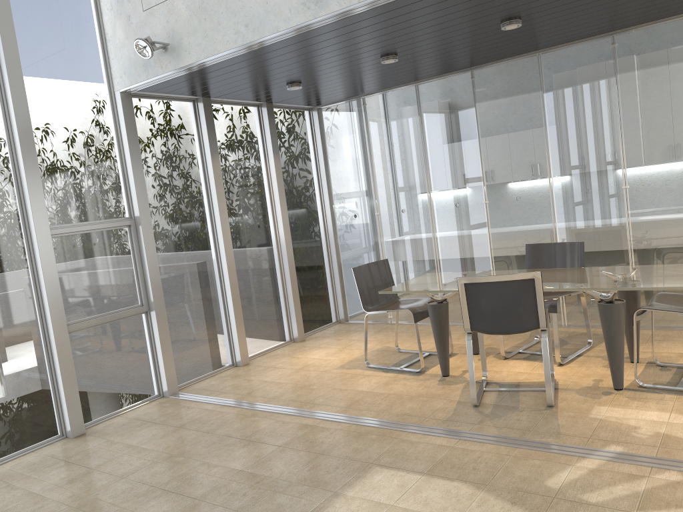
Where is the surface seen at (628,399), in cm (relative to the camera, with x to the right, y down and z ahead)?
(189, 95, 389)

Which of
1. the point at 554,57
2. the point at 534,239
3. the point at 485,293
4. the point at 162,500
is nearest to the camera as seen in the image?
the point at 162,500

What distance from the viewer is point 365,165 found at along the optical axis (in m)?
6.93

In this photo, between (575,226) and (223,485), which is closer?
(223,485)

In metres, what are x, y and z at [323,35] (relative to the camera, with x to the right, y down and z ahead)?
(-0.13, -1.55, 4.15)

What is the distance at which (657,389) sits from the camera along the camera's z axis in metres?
4.00

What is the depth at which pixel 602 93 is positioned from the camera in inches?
211

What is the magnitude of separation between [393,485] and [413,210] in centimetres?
398

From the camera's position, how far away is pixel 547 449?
3.32m

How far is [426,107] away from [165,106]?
272cm

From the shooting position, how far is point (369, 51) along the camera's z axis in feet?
15.6

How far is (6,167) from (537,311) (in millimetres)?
3905

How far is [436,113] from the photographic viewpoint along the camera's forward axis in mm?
6347

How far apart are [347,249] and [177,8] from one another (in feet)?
11.8

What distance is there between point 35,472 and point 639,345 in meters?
4.76

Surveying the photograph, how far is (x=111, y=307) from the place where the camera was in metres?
4.97

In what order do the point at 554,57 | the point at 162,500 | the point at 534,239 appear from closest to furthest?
the point at 162,500
the point at 554,57
the point at 534,239

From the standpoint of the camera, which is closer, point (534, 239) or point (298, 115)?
point (534, 239)

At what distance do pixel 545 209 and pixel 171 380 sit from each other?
392cm

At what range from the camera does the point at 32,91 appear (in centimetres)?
452

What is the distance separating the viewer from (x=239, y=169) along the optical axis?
246 inches

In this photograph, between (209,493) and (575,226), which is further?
(575,226)

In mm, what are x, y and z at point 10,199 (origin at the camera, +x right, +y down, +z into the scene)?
(-2436, -419, 4351)
